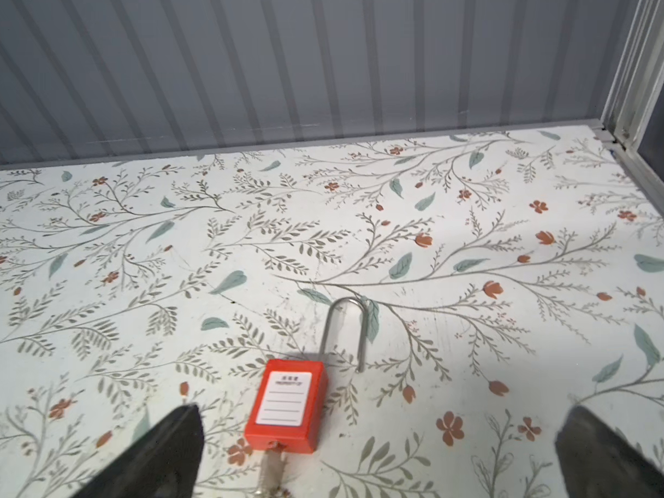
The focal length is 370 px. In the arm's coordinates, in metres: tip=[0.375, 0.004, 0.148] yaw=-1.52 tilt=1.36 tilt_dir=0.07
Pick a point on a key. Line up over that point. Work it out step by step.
Key: pixel (273, 464)
Where the gripper would land: below the image
Error right in the image ≈ -0.069 m
Error up in the image ≈ 0.040 m
Image right, in the arm's axes = (cos(yaw), sin(yaw)) = (cos(-1.52), sin(-1.52)) = (0.051, -0.999)
Image up, in the arm's axes = (-sin(yaw), cos(yaw)) = (0.999, 0.051)
Move = error right * image right + error up * image up = -0.069 * (0.051, -0.999) + 0.040 * (0.999, 0.051) = (0.036, 0.071) m
Goal = tip + move = (0.375, 0.004) + (0.036, 0.071) = (0.411, 0.075) m
Distance to move = sqrt(0.036^2 + 0.071^2) = 0.080 m
Already lined up (within 0.02 m)? 0.080 >= 0.02, so no
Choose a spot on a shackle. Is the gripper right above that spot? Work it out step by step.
Shackle: pixel (344, 330)
Where the gripper would land: below the image
Error right in the image ≈ -0.035 m
Error up in the image ≈ 0.124 m
Image right, in the arm's axes = (cos(yaw), sin(yaw)) = (cos(-1.52), sin(-1.52)) = (0.051, -0.999)
Image up, in the arm's axes = (-sin(yaw), cos(yaw)) = (0.999, 0.051)
Move = error right * image right + error up * image up = -0.035 * (0.051, -0.999) + 0.124 * (0.999, 0.051) = (0.122, 0.041) m
Goal = tip + move = (0.375, 0.004) + (0.122, 0.041) = (0.497, 0.045) m
Distance to move = sqrt(0.122^2 + 0.041^2) = 0.129 m
Lined up (within 0.02 m)? 0.129 >= 0.02, so no
